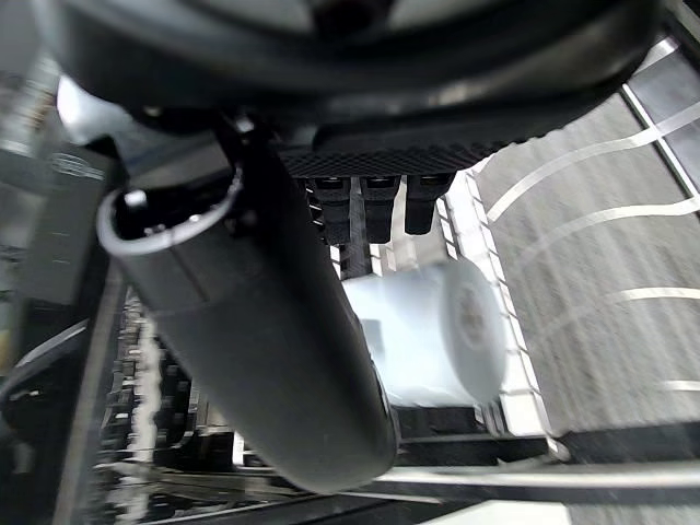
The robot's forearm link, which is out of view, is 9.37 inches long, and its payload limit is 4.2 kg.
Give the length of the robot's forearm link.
The forearm link is 9.37 inches long.
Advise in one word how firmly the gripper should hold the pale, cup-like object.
Gently
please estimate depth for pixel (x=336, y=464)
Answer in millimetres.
77 mm
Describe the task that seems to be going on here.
The gripper seems to be picking up or placing a pale cup-like object at a white wire rack.
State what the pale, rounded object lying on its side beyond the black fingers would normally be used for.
It looks like a cup, which is normally used for holding drinks.
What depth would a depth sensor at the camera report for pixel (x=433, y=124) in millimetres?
51 mm
